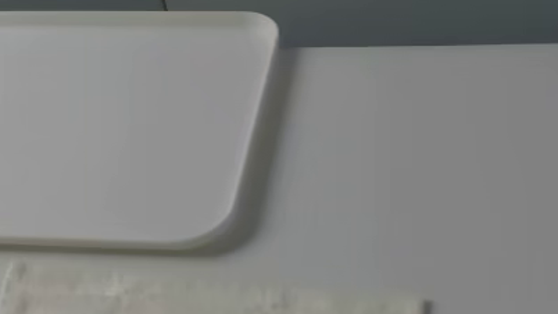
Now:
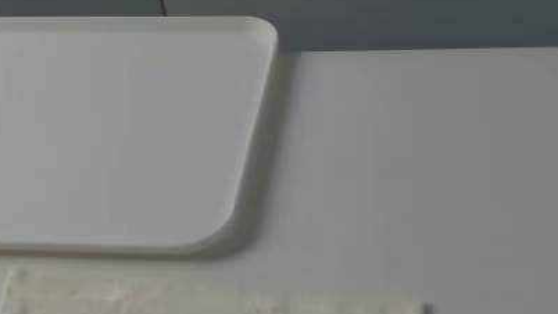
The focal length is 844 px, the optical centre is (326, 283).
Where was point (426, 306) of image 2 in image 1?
[426, 303]
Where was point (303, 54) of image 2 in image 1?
[304, 51]
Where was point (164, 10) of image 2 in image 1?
[165, 5]
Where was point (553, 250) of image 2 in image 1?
[553, 248]
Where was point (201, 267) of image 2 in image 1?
[201, 262]
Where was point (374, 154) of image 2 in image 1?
[374, 151]
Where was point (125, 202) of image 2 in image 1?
[125, 197]
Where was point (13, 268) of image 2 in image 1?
[12, 263]
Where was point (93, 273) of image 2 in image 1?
[93, 267]
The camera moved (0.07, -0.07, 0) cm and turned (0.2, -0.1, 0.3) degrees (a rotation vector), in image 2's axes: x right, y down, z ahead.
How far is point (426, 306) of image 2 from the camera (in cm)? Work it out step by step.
Same point in image 1: (426, 303)
Lens distortion: small
With the camera's turn undone = (426, 303) rotated by (-0.2, 0.1, -0.3) degrees = (428, 305)
Disparity in x = 428 - 426 = 2 px, too small to triangulate
Estimated depth ≈ 46.7 cm
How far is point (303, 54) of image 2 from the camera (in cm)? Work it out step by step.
Same point in image 1: (304, 51)
Lens distortion: small
With the camera's turn undone = (304, 51) rotated by (-0.2, 0.1, -0.3) degrees = (304, 54)
Disparity in x = 304 - 303 = 1 px, too small to triangulate
Estimated depth ≈ 61.3 cm
